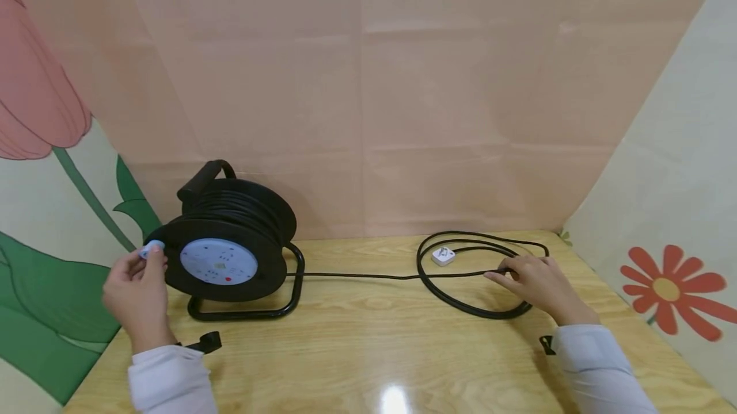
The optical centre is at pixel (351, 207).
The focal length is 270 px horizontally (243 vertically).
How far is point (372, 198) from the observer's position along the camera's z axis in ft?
2.16

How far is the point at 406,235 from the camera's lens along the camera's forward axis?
29.25 inches

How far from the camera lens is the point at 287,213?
55.1 centimetres

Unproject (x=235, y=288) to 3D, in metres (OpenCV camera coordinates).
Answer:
(-0.219, 0.169, 0.515)

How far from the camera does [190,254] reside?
451mm

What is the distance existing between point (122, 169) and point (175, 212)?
5.61 inches

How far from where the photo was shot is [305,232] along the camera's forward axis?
0.72 meters

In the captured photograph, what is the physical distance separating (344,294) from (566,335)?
0.37 metres

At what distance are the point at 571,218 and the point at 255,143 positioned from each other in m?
0.77

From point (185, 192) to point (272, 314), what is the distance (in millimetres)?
322

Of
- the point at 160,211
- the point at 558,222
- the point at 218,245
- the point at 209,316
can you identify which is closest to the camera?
the point at 218,245

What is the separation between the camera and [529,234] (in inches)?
28.44

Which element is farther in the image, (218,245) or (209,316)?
(209,316)

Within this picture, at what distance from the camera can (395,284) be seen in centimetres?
59.9

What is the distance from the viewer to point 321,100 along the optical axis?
496 mm

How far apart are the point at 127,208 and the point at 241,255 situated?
0.33m

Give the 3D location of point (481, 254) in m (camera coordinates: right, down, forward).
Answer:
(0.326, 0.130, 0.685)

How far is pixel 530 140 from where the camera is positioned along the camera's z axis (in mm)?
561

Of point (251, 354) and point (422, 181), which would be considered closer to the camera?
point (251, 354)

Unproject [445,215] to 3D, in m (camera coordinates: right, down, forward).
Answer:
(0.242, 0.022, 0.700)

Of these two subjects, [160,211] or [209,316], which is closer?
[209,316]

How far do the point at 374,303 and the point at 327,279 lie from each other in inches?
4.82

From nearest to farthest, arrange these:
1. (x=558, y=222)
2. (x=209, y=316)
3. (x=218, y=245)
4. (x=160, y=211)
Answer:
(x=218, y=245), (x=209, y=316), (x=160, y=211), (x=558, y=222)
